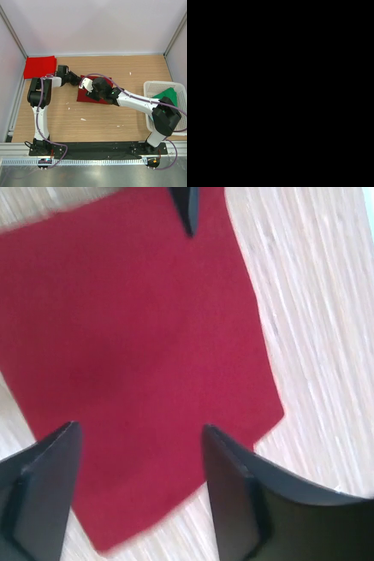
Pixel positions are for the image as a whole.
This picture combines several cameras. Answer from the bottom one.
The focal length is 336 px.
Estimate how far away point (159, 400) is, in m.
0.273
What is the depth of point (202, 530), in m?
0.321
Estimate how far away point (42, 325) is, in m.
0.227
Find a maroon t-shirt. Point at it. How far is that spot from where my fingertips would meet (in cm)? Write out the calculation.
Where the fingertips would meet: pixel (138, 432), depth ≈ 14.9 cm
Maroon t-shirt: pixel (119, 333), depth ≈ 24.9 cm
Forward = object depth - fingertip depth = 24.9 - 14.9 = 10.0 cm
Right of the fingertips ≈ -1.6 cm
Down from the fingertips ≈ -6.2 cm
Straight-line distance = √(forward² + right² + down²) = √(10.0² + (-1.6)² + (-6.2)²) = 11.9 cm
